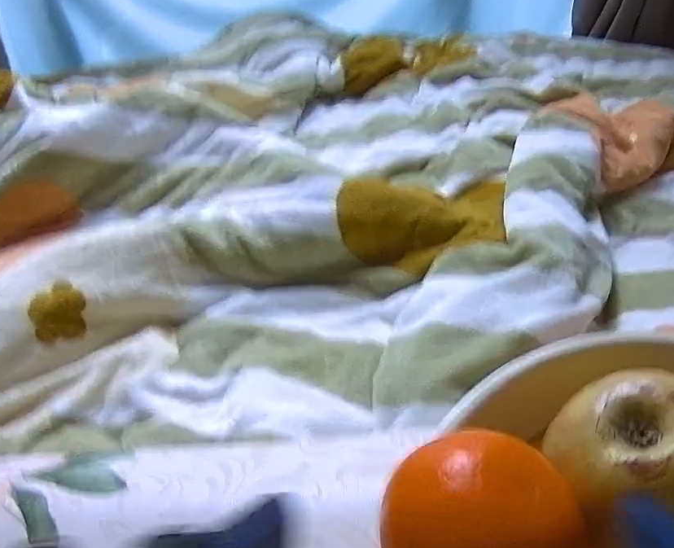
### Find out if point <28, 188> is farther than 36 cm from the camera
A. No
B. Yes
B

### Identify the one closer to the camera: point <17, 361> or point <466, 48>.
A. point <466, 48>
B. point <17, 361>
B

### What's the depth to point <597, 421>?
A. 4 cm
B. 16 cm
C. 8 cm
B

